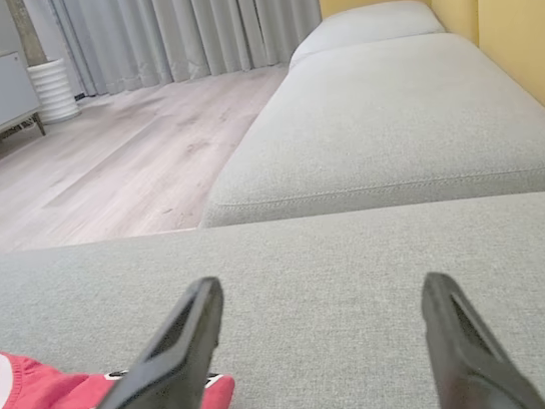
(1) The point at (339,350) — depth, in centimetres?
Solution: 31.1 centimetres
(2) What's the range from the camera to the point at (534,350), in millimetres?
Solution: 275 millimetres
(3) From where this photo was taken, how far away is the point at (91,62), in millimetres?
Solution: 4082 millimetres
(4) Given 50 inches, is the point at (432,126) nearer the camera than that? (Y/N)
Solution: Y
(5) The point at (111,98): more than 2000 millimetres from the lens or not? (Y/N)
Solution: Y
